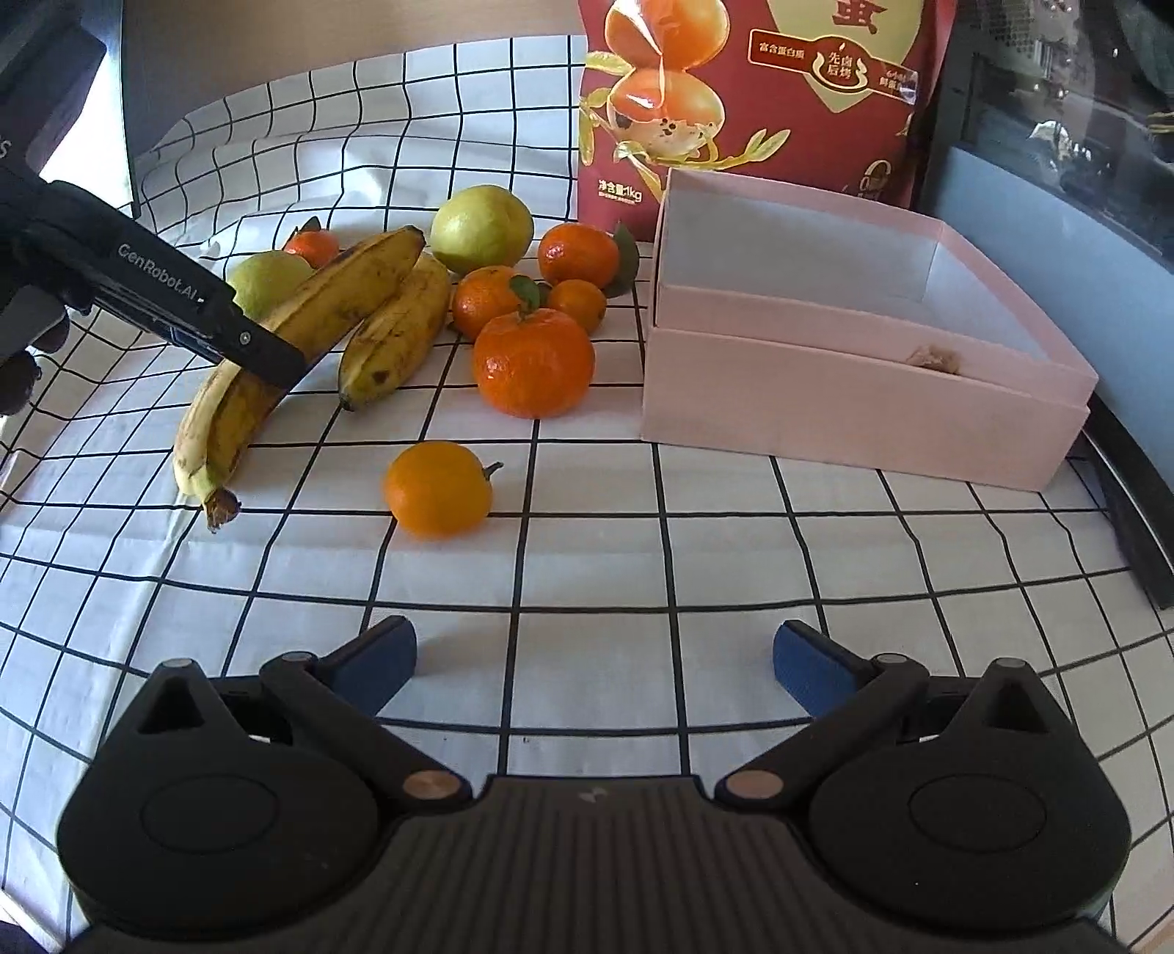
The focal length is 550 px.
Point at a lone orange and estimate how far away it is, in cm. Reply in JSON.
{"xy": [439, 487], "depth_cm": 16.2}
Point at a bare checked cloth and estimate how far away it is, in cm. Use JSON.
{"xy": [660, 573], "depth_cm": 17.0}
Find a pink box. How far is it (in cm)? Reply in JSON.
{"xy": [866, 382], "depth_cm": 17.7}
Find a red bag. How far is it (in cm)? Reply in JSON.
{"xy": [771, 96], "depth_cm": 26.7}
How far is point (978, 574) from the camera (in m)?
0.166
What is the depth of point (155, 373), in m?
0.267
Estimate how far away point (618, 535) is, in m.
0.181
